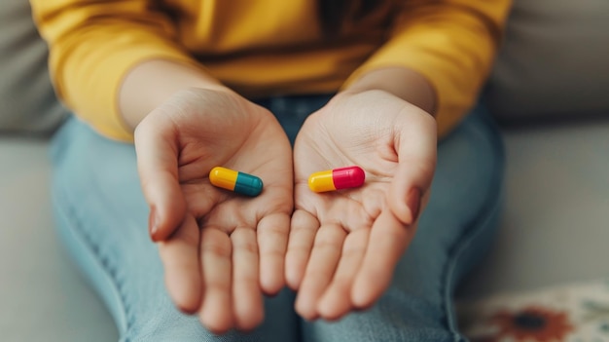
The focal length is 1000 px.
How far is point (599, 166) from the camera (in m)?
0.621
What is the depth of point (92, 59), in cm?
53.9
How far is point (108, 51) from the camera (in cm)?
53.6
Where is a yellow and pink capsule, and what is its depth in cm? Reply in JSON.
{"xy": [337, 179], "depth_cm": 45.0}
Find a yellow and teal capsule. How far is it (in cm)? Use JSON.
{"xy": [235, 181], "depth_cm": 44.4}
